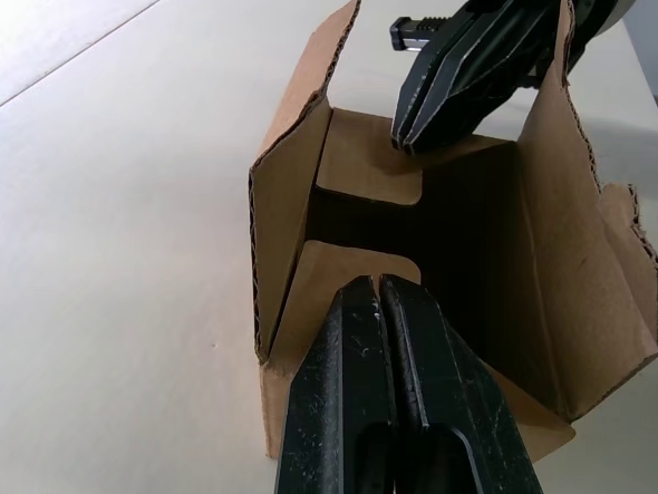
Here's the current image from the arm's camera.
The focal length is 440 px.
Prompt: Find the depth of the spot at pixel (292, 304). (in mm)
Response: 101 millimeters

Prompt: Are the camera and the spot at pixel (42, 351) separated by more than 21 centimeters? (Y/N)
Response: N

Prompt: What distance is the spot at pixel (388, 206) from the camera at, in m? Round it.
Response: 0.14 meters

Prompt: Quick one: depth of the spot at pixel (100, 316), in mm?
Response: 166 millimeters

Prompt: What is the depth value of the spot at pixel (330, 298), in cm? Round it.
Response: 10 centimeters

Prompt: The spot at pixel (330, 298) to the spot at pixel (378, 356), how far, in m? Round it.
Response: 0.04 meters

